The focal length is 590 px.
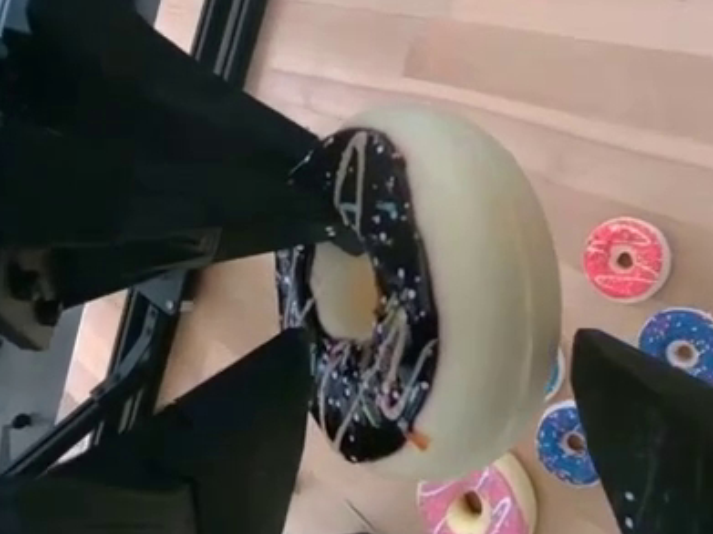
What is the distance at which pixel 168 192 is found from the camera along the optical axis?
119 millimetres

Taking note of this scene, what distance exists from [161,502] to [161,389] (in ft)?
2.131

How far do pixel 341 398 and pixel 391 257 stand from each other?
3.7cm

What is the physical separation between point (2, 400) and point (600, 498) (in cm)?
345.6

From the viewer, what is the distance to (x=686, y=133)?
1.074 feet

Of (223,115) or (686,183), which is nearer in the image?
(223,115)

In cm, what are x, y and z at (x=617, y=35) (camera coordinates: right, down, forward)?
(16.4, -14.5, 35.7)

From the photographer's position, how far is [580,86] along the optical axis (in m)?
0.371

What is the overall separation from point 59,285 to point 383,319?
0.251 ft

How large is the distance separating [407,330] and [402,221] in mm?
20

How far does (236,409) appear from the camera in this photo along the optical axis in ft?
0.232

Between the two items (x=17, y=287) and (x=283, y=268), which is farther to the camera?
(x=283, y=268)

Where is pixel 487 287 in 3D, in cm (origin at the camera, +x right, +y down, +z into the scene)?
(2.2, 0.3, 9.8)

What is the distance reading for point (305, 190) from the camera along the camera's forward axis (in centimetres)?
13.1

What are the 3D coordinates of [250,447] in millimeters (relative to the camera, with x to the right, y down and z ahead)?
(-12, 20, 68)

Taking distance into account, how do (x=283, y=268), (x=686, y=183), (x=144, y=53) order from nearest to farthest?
(x=144, y=53)
(x=283, y=268)
(x=686, y=183)

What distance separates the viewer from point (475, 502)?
15.25 inches

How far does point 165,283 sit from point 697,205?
0.499 meters

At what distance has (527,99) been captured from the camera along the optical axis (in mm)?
395

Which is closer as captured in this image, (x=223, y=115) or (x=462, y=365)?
(x=462, y=365)

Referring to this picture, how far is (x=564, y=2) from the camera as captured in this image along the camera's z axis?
1.249 ft

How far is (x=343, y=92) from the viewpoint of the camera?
20.00 inches

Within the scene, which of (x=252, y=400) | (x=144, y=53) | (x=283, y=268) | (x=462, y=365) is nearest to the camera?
(x=252, y=400)
